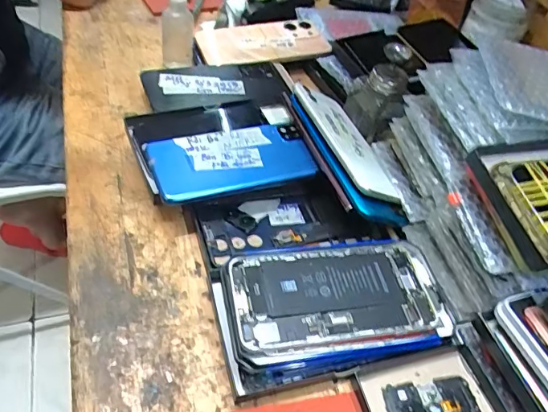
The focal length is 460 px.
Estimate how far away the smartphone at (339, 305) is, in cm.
36.0
